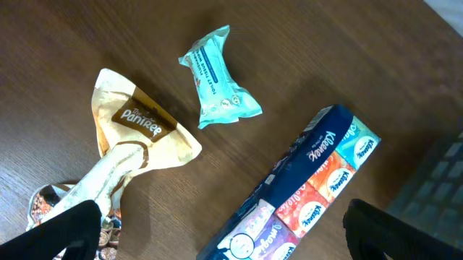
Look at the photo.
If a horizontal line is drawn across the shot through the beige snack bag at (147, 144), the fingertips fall below it.
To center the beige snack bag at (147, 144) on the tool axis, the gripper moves 10 centimetres left and 6 centimetres down.
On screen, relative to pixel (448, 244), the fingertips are higher.
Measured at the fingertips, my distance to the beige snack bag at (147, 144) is 20 centimetres.
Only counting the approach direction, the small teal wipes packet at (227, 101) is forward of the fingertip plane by 20 centimetres.
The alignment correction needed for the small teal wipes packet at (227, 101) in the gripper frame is 1 centimetre to the left and 2 centimetres down.
